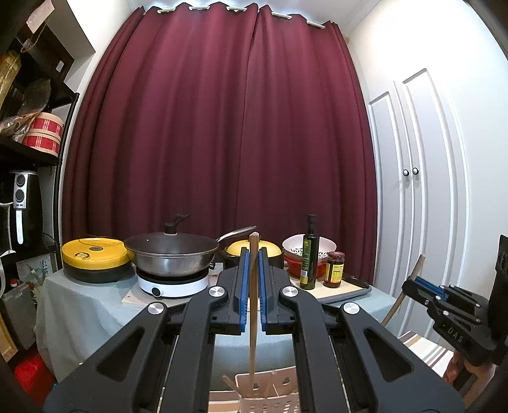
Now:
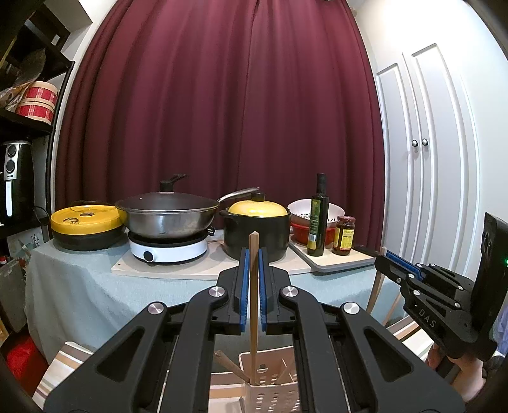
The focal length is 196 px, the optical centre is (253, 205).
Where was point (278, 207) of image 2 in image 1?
[272, 246]
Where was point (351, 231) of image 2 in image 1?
[341, 266]
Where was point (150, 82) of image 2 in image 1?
[152, 120]
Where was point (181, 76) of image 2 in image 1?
[181, 115]
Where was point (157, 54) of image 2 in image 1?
[157, 90]
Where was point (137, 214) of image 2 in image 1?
[145, 256]
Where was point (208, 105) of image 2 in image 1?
[206, 145]
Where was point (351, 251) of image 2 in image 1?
[342, 283]
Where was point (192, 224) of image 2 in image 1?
[195, 265]
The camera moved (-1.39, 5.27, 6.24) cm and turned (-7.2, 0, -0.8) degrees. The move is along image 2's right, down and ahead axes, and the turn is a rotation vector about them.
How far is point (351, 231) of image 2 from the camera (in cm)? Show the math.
Match in image 1: (341, 266)
Lens distortion: too large to triangulate
Depth by eye ≈ 58.9 cm
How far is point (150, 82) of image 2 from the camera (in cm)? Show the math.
Match in image 1: (152, 120)
Lens distortion: too large to triangulate
Depth by eye ≈ 72.6 cm
